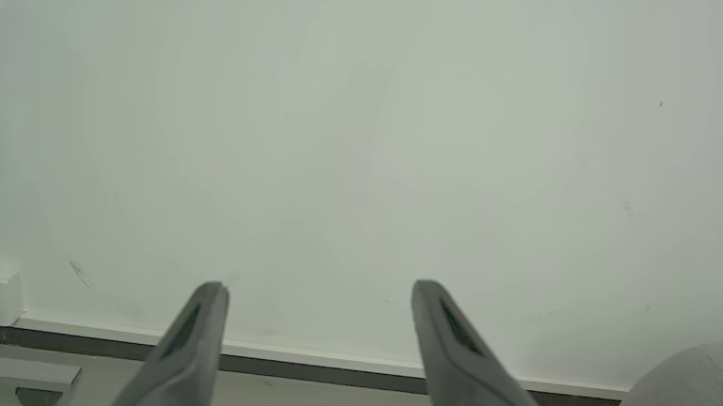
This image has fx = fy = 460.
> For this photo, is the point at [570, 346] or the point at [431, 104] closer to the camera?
the point at [431, 104]
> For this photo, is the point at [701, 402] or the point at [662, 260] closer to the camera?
the point at [701, 402]
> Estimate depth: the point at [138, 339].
approximately 77.0 cm
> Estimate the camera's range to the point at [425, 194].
approximately 75.5 cm
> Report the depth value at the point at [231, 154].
approximately 69.8 cm
